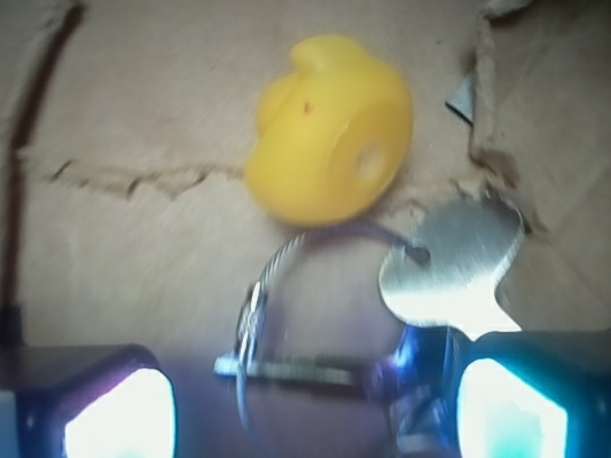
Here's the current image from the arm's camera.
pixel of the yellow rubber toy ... (x=330, y=128)
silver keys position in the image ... (x=409, y=301)
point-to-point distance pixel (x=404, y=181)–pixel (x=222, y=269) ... 0.044 metres
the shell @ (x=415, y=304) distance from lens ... not visible
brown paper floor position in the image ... (x=155, y=96)
